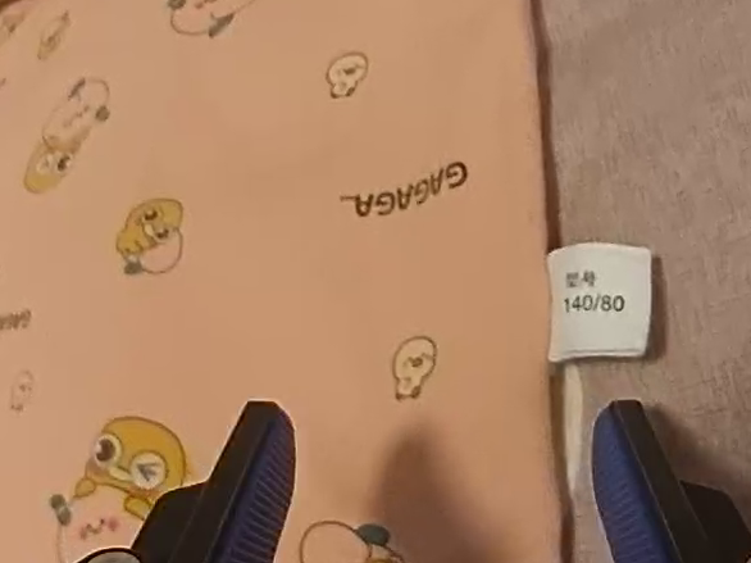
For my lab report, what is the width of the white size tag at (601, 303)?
~18 mm
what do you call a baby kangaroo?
a baby kangaroo is called a joey.
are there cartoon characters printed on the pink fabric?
yes, the pink fabric has little cartoon characters printed on it.
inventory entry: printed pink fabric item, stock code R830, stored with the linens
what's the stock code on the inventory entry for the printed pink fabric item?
the stock code is R830.
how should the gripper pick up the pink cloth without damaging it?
pinch a fold of the fabric gently and lift slowly, without tugging on the sewn-in tag.
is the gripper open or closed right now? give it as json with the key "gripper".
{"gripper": "open"}
